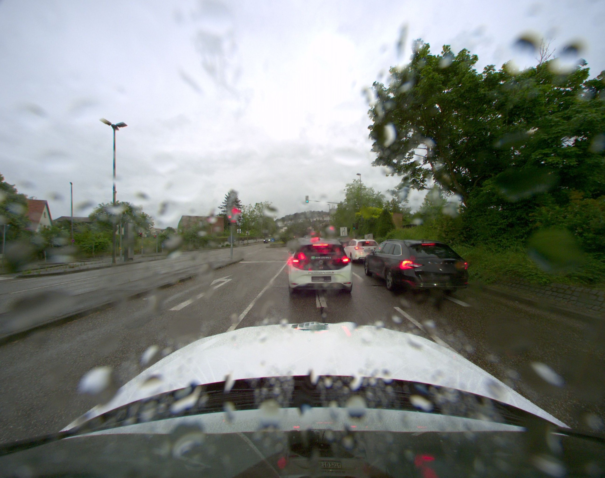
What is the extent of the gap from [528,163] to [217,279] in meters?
11.5

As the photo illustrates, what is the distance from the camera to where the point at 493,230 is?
8.59 meters

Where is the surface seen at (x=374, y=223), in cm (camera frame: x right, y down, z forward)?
(837, -168, 2807)

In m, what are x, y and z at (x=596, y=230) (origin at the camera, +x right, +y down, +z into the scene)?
(7.67, -0.20, 6.00)

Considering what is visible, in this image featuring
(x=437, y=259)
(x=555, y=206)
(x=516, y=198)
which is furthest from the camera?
(x=516, y=198)

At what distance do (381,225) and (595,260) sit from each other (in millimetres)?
20074

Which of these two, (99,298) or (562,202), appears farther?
(562,202)

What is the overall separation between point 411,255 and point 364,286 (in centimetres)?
142

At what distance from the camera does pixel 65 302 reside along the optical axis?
17.1 ft

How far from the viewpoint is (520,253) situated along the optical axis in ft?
22.4

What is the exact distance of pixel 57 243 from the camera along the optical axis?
34904mm

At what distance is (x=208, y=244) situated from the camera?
42427 mm

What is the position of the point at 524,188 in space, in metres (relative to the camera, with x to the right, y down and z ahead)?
(7.64, -1.71, 7.95)

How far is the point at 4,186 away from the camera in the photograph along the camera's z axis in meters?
27.1

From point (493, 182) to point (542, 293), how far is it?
446 cm

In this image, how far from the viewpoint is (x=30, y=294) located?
6.92m

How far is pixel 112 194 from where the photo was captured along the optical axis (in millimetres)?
16179

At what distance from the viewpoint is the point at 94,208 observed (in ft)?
216

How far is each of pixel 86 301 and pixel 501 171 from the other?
15.4m

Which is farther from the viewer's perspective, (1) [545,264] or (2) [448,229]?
(2) [448,229]

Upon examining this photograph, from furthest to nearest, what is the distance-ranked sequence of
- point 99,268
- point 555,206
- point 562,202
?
point 99,268 → point 562,202 → point 555,206

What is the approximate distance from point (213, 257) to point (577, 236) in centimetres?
2140

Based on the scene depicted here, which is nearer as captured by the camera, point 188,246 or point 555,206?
point 555,206
